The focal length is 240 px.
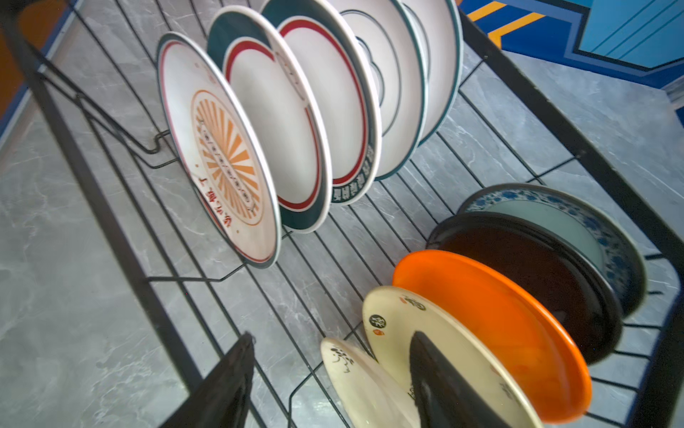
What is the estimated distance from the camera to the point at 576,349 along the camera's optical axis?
15.0 cm

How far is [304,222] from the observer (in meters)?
0.185

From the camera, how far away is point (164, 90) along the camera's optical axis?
0.685 feet

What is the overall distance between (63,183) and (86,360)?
174mm

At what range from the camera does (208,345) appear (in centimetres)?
23.8

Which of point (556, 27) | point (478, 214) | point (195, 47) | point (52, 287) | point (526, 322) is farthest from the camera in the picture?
point (556, 27)

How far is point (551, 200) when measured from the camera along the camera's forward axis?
199mm

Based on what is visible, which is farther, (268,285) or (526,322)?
(268,285)

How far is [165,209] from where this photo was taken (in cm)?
27.0

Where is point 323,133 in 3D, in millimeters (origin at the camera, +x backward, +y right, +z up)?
(-135, -6, 40)

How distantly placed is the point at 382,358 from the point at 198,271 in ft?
0.676

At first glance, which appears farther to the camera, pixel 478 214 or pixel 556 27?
pixel 556 27

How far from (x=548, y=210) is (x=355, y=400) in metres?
0.214

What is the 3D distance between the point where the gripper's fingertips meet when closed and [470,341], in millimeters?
108

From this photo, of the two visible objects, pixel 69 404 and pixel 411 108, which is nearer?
pixel 411 108

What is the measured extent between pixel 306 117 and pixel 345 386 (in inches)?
7.61

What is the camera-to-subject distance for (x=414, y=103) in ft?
0.558

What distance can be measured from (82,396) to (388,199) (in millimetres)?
358

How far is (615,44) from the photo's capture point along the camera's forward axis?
491mm

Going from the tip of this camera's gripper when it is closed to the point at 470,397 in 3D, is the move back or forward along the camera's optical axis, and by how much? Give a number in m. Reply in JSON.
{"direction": "back", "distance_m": 0.031}

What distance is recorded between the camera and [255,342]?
245mm

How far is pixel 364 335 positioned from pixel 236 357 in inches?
8.57

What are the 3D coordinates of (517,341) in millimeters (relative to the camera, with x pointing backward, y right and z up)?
(-176, 135, -90)

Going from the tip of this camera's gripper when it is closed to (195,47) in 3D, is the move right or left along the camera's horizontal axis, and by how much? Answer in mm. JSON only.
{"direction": "left", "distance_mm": 82}

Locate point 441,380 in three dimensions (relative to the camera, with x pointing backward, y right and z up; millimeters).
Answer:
(-70, 32, -47)

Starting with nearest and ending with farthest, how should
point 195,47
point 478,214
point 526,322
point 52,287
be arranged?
point 195,47 → point 526,322 → point 478,214 → point 52,287

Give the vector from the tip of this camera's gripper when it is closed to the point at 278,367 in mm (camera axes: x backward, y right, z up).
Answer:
(-149, -54, -98)
